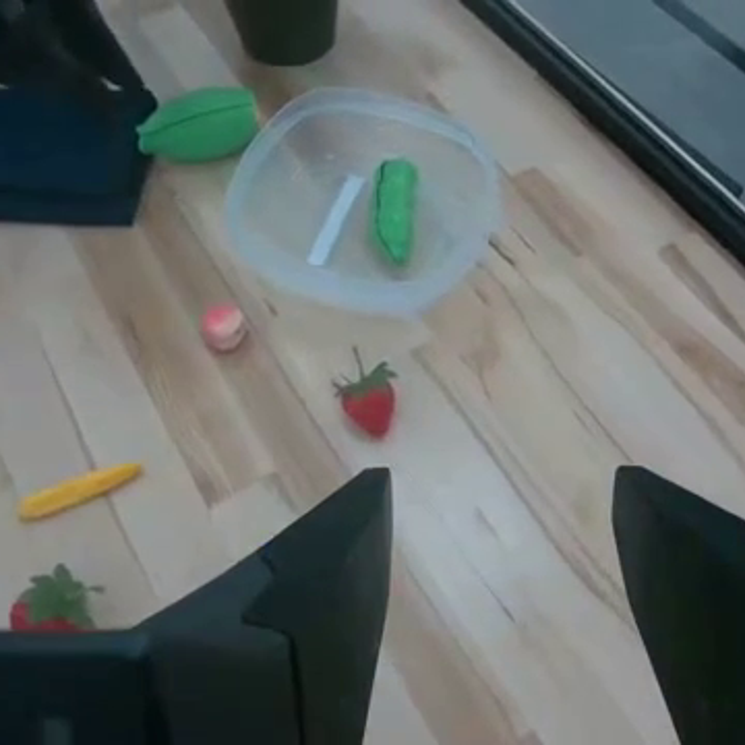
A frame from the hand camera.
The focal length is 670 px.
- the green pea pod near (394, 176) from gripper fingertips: 39.9 cm.
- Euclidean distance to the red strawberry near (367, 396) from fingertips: 29.4 cm.
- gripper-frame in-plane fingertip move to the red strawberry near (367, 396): 5.4 cm to the left, then 9.5 cm down.
